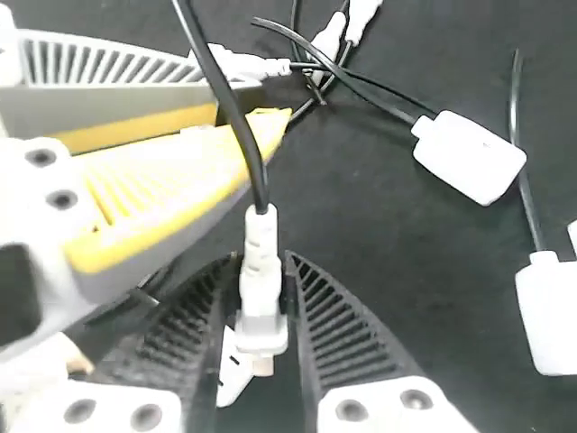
how far apart the white two-prong plug at (259, 318) and point (321, 210)
A rough figure will do. Answer: 126 millimeters
How much distance lies between point (327, 244) and point (182, 37), point to point? A rough figure will do. Answer: 179 millimeters
Distance, point (23, 220) to point (306, 78)? A rough figure will do. Answer: 215 millimeters
Let me know the depth of the white two-prong plug at (259, 318). A rough figure will do. Answer: 115 millimeters
Could you figure out which of point (182, 37) and point (327, 244) is farther away? Answer: Point (182, 37)
